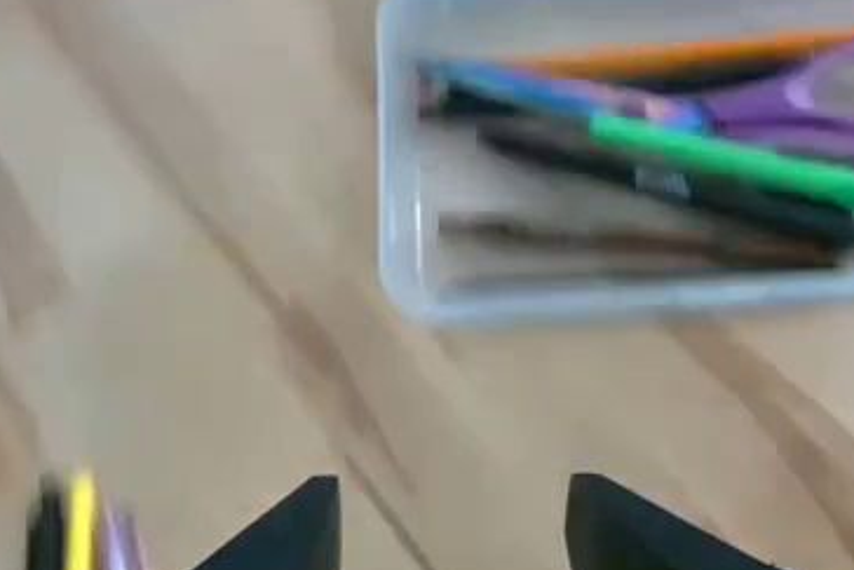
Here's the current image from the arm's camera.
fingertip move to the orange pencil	right 3.0 in; up 2.8 in; forward 8.9 in
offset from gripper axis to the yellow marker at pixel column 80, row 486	left 5.3 in; down 3.3 in
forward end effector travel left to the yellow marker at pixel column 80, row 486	6.7 in
